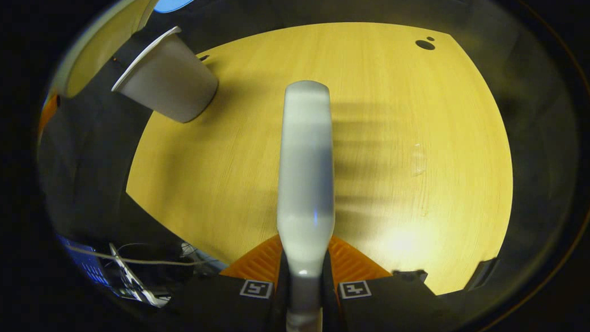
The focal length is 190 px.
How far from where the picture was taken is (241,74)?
0.367 m

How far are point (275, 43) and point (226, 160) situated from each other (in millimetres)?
366

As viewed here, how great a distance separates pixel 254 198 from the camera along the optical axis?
0.265m

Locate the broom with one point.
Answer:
[306,166]

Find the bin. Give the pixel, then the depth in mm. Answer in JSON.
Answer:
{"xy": [169, 83], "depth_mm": 259}

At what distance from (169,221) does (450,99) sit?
622 mm

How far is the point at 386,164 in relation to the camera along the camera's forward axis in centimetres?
21.7

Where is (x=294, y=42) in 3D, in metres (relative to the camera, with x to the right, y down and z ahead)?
(-0.006, -0.342, 0.349)

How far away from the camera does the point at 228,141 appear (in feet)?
1.029

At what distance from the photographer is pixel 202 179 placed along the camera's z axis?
31.1 cm

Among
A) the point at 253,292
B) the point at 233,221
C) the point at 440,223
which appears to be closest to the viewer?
the point at 253,292

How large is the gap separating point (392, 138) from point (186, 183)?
38.2 centimetres

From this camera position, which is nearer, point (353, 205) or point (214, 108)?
point (353, 205)

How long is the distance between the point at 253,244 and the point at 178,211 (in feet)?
0.641

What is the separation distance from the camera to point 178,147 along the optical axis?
368 mm

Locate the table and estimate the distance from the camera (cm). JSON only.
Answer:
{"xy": [393, 121], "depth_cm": 22.8}

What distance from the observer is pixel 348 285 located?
0.227 feet

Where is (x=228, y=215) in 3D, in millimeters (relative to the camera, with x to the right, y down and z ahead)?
(-108, 93, 271)

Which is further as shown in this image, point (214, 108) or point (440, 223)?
point (214, 108)

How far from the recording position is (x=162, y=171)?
1.208ft
